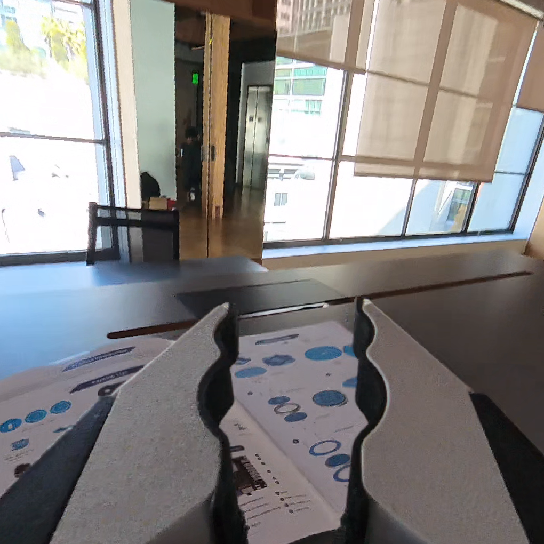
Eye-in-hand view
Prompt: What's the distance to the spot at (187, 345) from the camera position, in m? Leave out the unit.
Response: 0.11

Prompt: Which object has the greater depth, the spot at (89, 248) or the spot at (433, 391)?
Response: spot at (89, 248)

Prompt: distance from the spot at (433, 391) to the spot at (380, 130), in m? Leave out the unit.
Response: 4.70

